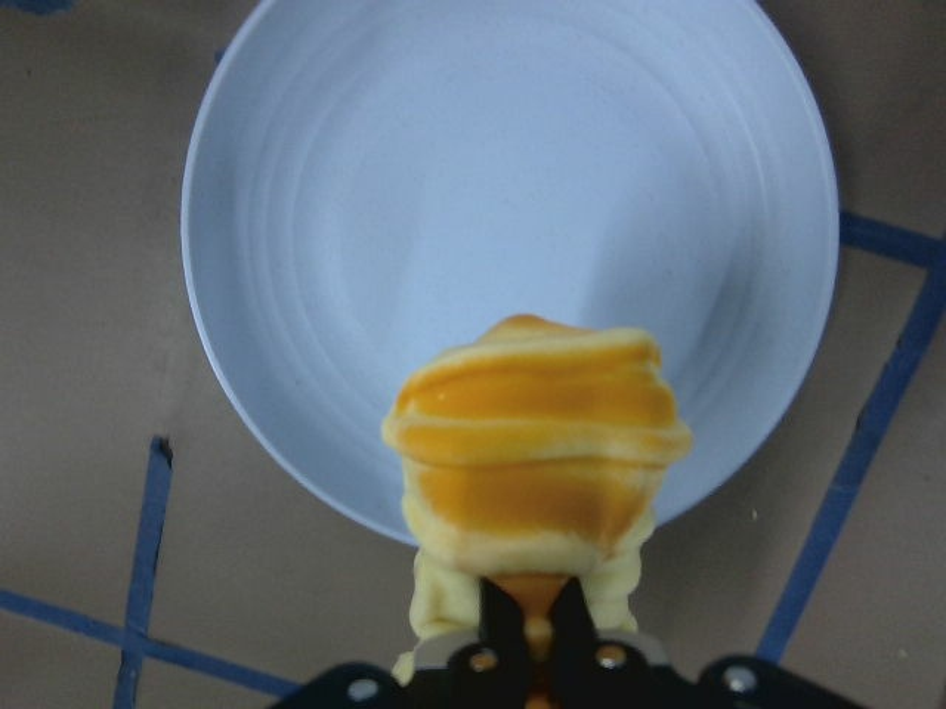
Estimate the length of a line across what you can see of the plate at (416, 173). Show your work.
Actual size: about 20.2 cm
Edge pixels: (185, 271), (834, 271)
Size in the image = 834 - 185 = 649 px
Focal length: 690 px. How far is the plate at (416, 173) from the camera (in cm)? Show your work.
Distance from the camera = focal length * actual size / size in the image = 690 * 20.2 / 649 = 21.5 cm
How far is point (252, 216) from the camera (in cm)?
22.8
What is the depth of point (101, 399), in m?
0.262
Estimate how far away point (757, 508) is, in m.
0.247
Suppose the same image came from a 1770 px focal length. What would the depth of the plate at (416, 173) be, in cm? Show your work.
Distance from the camera = focal length * actual size / size in the image = 1770 * 20.2 / 649 = 55.1 cm
